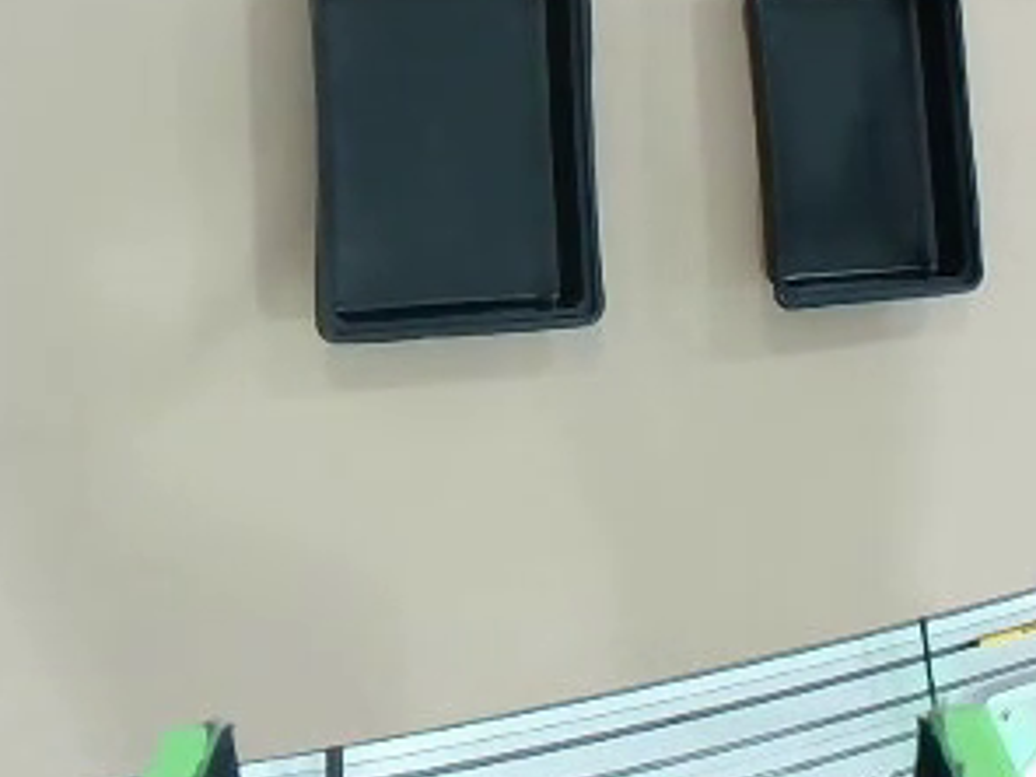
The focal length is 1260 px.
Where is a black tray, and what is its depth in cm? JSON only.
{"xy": [449, 33], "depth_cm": 59.9}
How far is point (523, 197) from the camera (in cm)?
61.8
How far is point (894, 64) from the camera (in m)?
0.696
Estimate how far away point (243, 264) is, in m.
0.572
